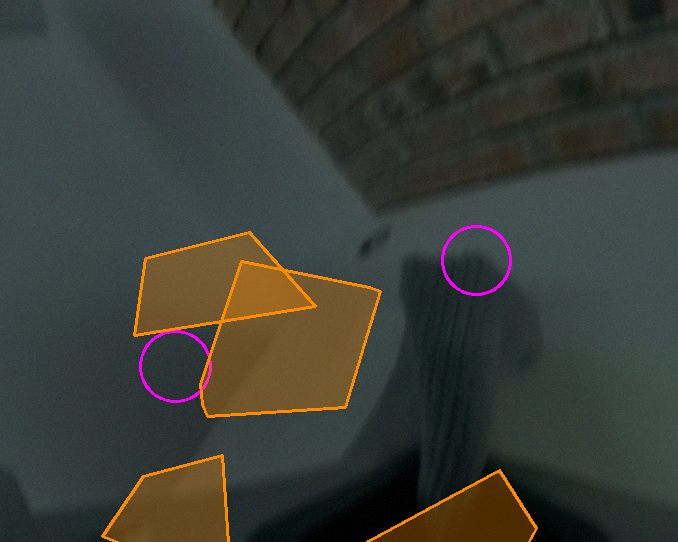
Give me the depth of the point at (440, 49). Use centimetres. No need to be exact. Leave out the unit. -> 32
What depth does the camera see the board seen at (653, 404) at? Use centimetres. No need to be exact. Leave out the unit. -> 10
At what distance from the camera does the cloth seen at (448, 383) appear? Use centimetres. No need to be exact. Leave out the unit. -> 7
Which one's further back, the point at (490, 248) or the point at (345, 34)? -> point at (345, 34)
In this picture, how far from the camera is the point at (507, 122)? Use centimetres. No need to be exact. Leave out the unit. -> 32
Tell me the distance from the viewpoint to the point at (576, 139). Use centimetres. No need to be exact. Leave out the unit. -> 27
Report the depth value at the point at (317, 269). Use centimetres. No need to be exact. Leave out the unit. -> 59
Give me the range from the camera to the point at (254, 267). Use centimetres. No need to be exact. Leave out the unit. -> 54
